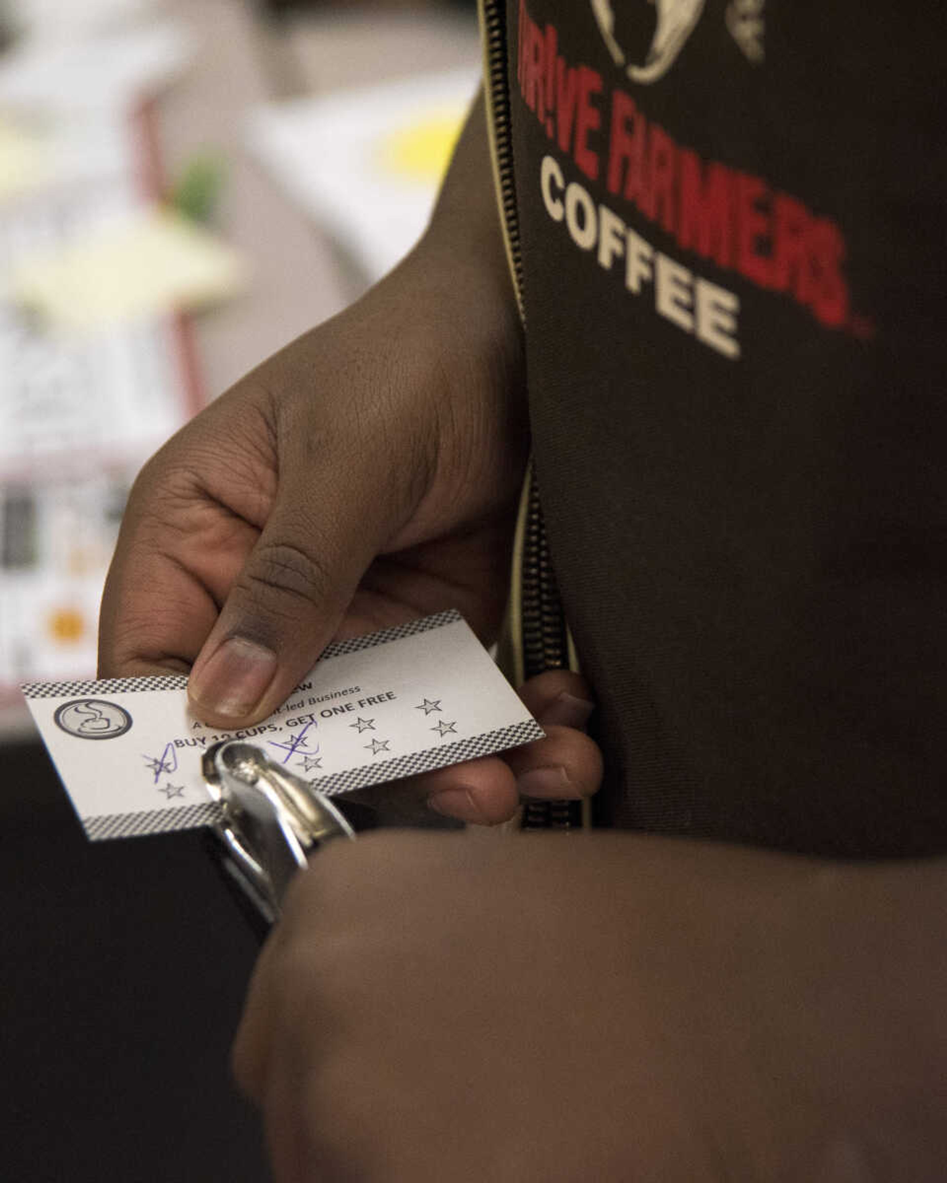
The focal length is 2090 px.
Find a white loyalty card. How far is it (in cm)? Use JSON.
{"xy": [307, 732], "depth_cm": 38.8}
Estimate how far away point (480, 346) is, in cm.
44.6
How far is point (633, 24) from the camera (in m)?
0.32
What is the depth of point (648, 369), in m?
0.34
